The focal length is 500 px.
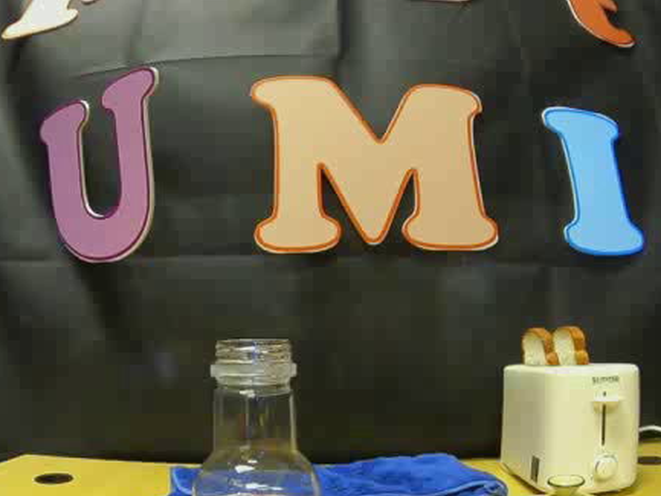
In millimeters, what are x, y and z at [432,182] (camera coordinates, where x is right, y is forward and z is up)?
(147, 698, 113)

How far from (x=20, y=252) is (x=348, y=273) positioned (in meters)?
0.506

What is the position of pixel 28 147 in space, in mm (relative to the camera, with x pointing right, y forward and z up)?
(-494, 702, 225)

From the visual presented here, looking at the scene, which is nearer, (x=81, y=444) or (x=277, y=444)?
(x=277, y=444)

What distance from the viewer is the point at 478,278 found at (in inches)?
26.89

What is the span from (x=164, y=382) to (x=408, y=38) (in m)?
0.737

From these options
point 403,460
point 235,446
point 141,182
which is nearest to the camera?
point 235,446

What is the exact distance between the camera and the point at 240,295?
0.654 m

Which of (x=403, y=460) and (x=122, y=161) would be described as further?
(x=122, y=161)

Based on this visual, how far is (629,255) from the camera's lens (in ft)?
2.214

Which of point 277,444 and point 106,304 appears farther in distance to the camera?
point 106,304

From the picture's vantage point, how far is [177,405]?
624 millimetres

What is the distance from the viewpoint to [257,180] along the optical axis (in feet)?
2.245

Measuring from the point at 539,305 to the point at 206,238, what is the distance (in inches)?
19.48

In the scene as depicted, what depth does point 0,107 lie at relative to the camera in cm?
71.4

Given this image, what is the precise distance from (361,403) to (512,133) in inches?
20.95

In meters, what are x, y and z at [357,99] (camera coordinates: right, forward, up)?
(0.044, 0.723, 0.262)

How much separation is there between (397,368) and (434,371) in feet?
0.175

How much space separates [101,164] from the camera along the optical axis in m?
0.690

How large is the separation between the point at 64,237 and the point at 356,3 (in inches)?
26.09

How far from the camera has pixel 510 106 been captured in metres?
0.747

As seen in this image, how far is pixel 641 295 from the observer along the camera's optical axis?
65.2 cm

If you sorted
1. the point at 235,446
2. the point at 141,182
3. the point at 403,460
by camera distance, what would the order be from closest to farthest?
the point at 235,446
the point at 403,460
the point at 141,182
